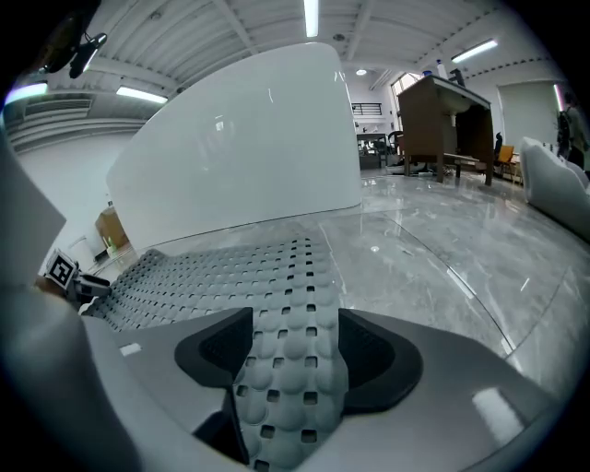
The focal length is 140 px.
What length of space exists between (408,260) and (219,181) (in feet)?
1.761

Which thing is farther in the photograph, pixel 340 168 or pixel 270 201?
pixel 270 201

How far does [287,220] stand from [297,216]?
45 millimetres

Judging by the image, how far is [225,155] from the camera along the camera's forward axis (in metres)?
0.376

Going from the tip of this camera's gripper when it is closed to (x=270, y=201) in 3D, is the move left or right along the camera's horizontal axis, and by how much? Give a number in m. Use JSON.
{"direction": "left", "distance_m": 0.071}

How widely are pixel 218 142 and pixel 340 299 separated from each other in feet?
1.711

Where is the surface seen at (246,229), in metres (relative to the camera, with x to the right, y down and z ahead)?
(-0.155, -0.035, 0.437)

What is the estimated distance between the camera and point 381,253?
0.669ft

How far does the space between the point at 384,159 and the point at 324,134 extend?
3390 millimetres

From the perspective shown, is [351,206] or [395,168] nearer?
[351,206]

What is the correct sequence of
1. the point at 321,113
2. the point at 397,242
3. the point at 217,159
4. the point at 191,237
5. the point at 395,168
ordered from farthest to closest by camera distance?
the point at 395,168, the point at 191,237, the point at 217,159, the point at 321,113, the point at 397,242

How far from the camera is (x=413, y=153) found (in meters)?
0.879

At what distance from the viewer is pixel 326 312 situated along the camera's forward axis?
13.5cm

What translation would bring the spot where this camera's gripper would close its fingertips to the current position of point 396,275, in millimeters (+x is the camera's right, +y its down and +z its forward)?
(142, -7, 52)

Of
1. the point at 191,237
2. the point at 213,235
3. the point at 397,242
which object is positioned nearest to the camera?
the point at 397,242

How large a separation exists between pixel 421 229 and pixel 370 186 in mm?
572

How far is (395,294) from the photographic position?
0.438ft

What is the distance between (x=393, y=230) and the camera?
0.260 metres

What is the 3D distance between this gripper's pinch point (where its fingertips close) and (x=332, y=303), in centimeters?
6.4

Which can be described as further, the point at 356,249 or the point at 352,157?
the point at 352,157

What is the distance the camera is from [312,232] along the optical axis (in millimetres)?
317

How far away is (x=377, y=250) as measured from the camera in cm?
21.3

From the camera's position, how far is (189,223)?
50.1 cm

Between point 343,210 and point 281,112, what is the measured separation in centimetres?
34.5

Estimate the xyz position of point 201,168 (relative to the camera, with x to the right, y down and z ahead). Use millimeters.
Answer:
(-320, -247, 397)

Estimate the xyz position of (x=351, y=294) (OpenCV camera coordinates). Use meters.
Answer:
(0.066, 0.063, 0.150)
